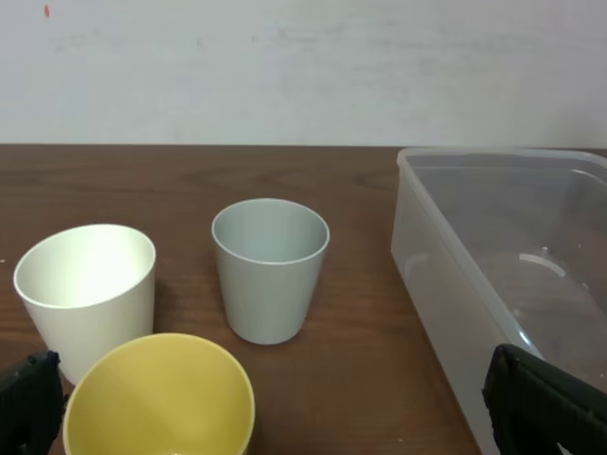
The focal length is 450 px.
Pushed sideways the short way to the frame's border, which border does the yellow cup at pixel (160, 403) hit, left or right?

Left

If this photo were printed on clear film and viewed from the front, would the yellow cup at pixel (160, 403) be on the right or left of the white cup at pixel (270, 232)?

Left

